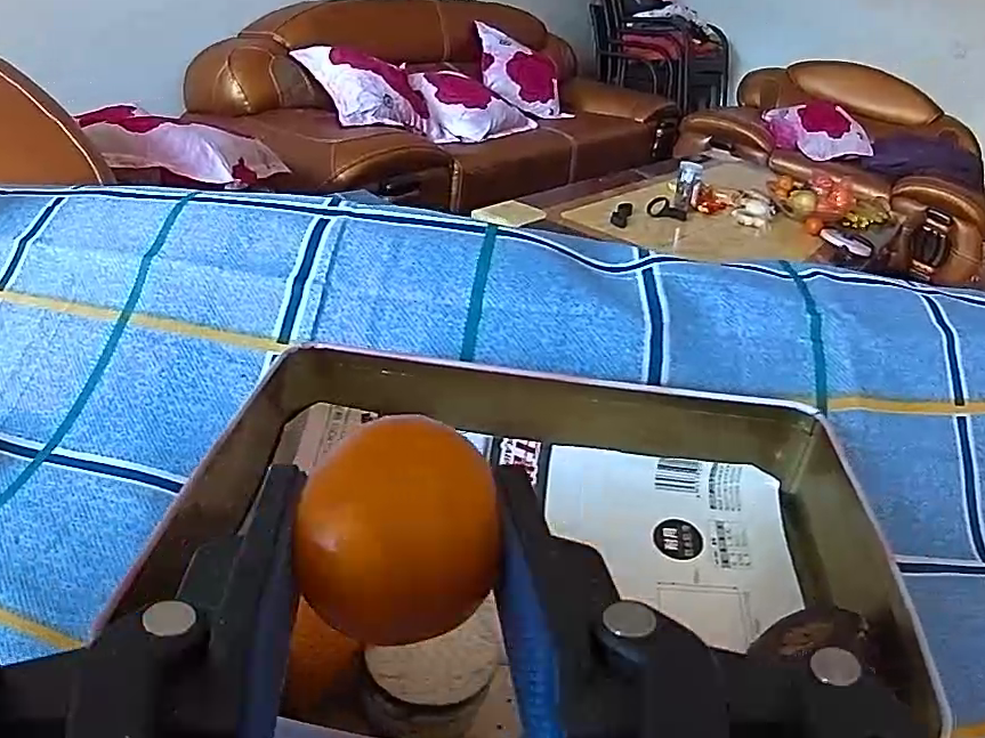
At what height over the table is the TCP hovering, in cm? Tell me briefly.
The tool tip's height over the table is 8.3 centimetres.
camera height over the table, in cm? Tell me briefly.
The camera is 17.5 centimetres above the table.
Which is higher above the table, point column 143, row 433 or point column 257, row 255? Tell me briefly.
The one that's higher is point column 257, row 255.
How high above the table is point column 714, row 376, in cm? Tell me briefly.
Measured up from the table, point column 714, row 376 is at 2.7 centimetres.
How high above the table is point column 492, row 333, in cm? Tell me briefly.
Point column 492, row 333 is 2.9 centimetres above the table.
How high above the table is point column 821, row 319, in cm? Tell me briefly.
Point column 821, row 319 is 4.9 centimetres above the table.
